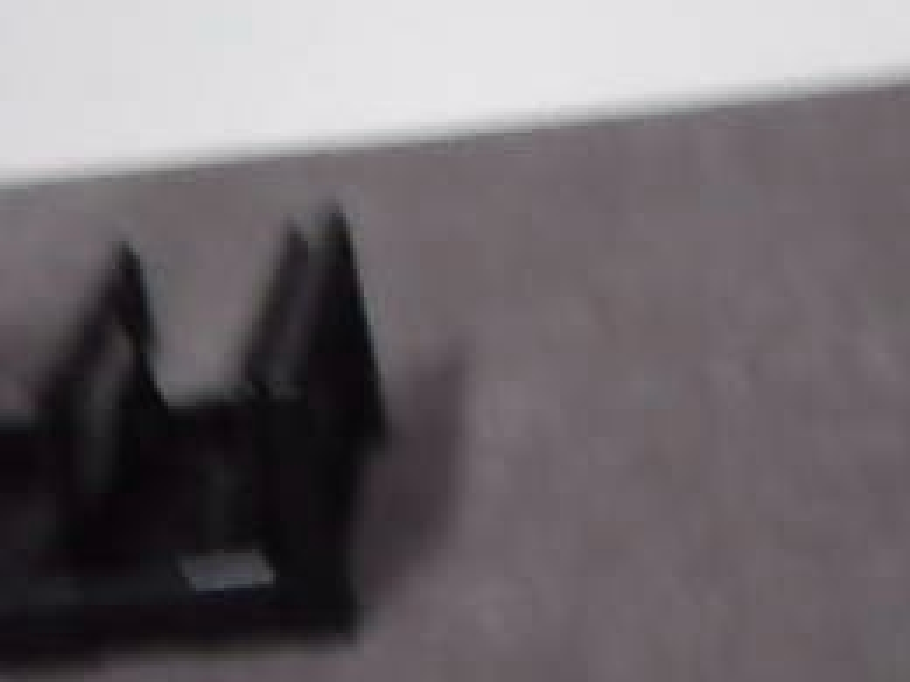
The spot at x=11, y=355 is 0.0 in above the table.
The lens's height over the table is 9.3 in.
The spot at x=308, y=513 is 1.4 in above the table.
